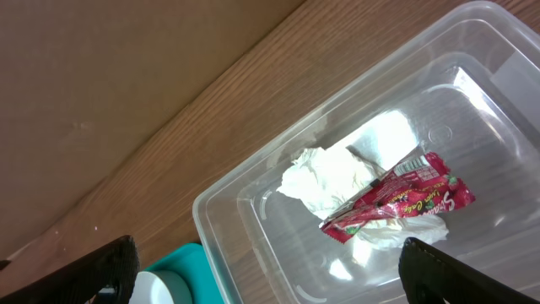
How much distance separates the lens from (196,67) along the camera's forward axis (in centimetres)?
39.1

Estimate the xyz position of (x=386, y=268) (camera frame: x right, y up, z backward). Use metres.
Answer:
(0.129, -0.127, -0.294)

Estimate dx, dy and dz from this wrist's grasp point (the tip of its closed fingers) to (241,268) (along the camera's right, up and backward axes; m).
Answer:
(-0.036, -0.131, -0.291)

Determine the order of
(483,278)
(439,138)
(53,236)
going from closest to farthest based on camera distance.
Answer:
(483,278), (439,138), (53,236)

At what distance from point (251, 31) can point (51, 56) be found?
232mm

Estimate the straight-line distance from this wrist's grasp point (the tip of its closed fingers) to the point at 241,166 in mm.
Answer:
179

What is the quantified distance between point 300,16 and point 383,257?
31.5 centimetres

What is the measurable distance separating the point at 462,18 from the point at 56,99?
1.378ft

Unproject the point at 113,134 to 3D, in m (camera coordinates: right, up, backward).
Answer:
(-0.251, 0.026, -0.444)

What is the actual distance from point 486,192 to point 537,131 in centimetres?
6.5

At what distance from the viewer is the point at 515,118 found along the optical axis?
0.24 m

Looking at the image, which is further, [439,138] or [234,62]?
[234,62]

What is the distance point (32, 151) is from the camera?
39.1cm

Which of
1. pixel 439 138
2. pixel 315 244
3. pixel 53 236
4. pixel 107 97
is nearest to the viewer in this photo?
pixel 439 138

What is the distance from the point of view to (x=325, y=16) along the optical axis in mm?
349

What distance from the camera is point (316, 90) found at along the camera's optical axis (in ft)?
1.15

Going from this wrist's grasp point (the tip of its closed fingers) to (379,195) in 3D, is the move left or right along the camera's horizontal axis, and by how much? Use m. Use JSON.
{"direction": "right", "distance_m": 0.104}

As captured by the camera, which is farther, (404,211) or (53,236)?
(53,236)

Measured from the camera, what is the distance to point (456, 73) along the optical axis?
272 mm

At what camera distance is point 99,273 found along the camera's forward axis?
0.07 m

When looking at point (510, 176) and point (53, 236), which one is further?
point (53, 236)

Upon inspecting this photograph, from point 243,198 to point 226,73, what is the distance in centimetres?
19.3

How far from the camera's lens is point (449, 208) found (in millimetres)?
237

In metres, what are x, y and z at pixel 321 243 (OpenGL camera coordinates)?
(0.066, -0.112, -0.329)

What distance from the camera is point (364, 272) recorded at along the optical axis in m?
0.30

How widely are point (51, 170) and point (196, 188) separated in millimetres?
248

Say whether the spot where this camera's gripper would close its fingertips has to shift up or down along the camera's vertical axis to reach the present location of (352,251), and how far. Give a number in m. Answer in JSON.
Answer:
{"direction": "down", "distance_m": 0.080}
